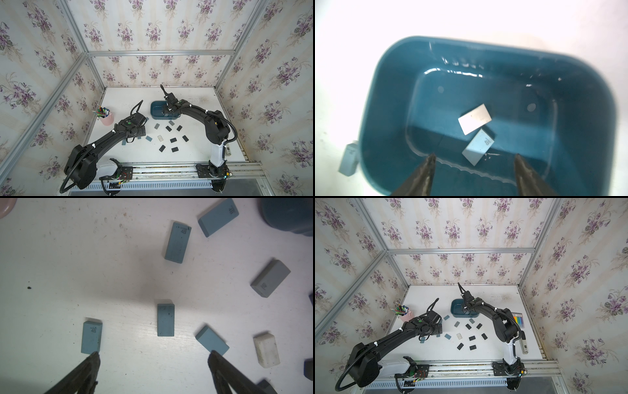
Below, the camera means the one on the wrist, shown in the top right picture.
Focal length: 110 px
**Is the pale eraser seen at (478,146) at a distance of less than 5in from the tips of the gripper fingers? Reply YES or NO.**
YES

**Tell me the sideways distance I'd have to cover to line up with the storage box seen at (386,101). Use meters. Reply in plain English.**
With respect to the gripper tips, the lateral displacement of the storage box seen at (386,101) is 0.114m to the left.

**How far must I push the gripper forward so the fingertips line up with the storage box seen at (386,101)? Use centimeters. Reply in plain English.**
The storage box seen at (386,101) lies ahead of the gripper tips, along the gripper axis, by 6.2cm.

